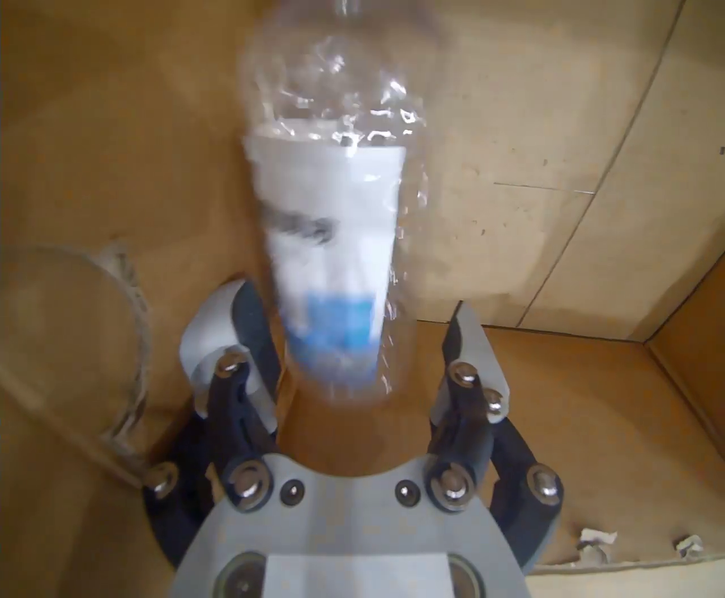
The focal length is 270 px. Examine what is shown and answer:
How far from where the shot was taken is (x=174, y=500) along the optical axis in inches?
2.46

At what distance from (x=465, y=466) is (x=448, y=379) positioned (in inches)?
1.18

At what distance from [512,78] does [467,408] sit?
223 millimetres

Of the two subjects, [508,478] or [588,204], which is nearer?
[508,478]

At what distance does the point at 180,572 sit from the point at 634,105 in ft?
1.171

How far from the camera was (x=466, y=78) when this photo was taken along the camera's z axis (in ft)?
0.575

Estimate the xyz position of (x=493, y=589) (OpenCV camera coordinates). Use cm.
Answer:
(2.6, 5.4, 4.5)

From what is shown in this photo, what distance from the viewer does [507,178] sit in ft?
0.711

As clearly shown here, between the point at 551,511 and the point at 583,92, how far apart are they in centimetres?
26.6

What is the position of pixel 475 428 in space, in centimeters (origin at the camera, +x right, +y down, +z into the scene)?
(3.3, 3.4, 7.2)

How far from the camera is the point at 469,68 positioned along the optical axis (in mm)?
172

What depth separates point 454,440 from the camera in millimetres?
69

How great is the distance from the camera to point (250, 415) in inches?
3.03

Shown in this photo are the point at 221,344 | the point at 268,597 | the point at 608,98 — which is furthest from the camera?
the point at 608,98

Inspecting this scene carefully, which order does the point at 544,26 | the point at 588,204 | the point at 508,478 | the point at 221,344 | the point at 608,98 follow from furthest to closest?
1. the point at 588,204
2. the point at 608,98
3. the point at 544,26
4. the point at 221,344
5. the point at 508,478

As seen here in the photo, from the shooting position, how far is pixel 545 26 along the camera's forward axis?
0.158m

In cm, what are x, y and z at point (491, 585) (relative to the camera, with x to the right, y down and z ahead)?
(2.6, 5.3, 4.6)

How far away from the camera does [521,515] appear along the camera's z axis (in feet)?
0.209

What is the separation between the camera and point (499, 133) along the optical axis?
0.197m

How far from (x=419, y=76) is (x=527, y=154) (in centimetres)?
10.5

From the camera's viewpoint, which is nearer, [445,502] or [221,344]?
[445,502]

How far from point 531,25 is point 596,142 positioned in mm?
107
